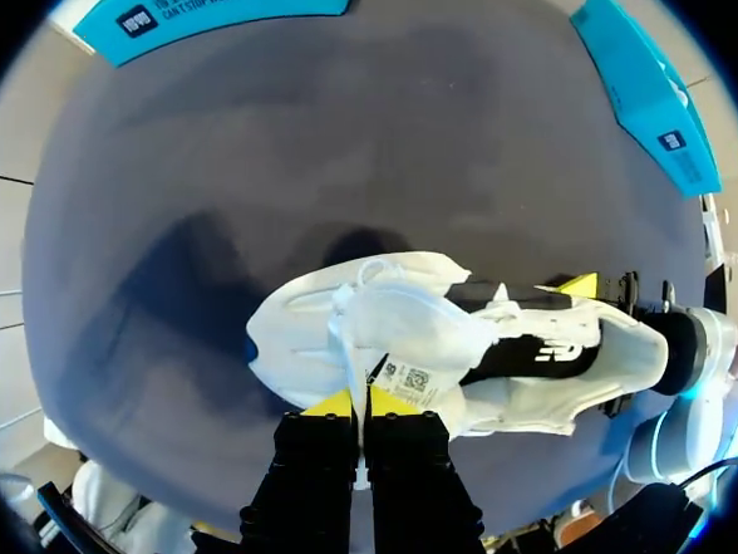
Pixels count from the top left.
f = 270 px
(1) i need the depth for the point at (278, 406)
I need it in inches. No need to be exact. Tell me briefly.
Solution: 7 in.
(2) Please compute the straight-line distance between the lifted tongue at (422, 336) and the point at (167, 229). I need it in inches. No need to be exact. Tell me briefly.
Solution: Looks like 9 in.
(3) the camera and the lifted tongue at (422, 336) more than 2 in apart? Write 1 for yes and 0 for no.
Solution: 1
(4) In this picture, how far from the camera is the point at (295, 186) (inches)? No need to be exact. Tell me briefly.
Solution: Estimated at 7 in.
